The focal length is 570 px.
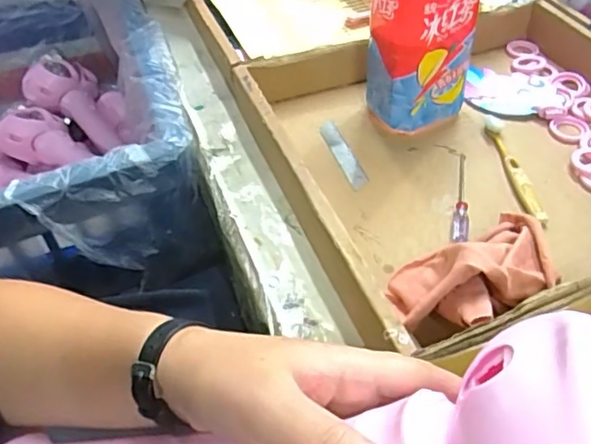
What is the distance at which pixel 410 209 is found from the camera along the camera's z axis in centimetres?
47.8

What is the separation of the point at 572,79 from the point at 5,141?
77.8 centimetres

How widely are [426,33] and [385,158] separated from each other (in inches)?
4.78

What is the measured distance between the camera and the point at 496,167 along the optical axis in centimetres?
50.3

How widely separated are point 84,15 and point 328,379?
896 millimetres

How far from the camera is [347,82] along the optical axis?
23.70 inches

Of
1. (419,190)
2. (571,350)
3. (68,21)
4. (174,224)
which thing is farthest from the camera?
(68,21)

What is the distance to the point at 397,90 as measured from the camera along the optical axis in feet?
1.66

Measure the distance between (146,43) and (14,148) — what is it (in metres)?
0.36

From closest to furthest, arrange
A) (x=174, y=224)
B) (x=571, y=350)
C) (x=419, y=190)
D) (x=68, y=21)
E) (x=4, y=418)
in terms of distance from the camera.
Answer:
(x=571, y=350)
(x=4, y=418)
(x=419, y=190)
(x=174, y=224)
(x=68, y=21)

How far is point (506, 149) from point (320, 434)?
1.252 feet

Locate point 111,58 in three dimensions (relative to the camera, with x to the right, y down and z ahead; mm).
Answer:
(-322, -292, 1013)

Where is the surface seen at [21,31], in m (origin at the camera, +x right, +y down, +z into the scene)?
(-0.451, -0.319, 0.958)

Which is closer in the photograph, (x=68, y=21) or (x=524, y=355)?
(x=524, y=355)

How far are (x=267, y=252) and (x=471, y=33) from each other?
0.26 meters

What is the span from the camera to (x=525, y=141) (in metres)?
0.53

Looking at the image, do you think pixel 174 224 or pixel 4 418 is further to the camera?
pixel 174 224

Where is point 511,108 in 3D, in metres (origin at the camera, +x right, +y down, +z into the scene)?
(0.222, -0.116, 0.558)

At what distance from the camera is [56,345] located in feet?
1.08

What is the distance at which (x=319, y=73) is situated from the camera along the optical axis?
1.917ft

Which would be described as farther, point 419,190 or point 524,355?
point 419,190

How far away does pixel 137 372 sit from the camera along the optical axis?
28.2cm

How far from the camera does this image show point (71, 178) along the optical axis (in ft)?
1.66
